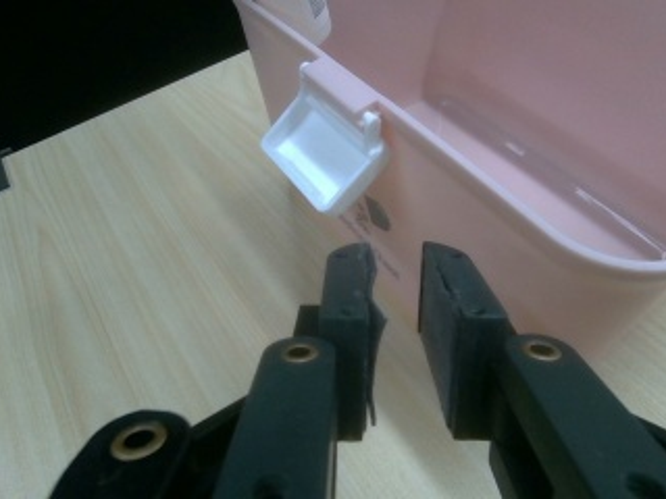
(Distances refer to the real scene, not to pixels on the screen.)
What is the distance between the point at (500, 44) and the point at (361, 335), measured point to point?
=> The vector from the point at (500, 44) to the point at (361, 335) has a length of 26.7 centimetres.
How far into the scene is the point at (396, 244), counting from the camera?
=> The image puts the point at (396, 244) at a depth of 19.0 centimetres.
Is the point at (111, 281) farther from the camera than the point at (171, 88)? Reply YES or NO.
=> NO
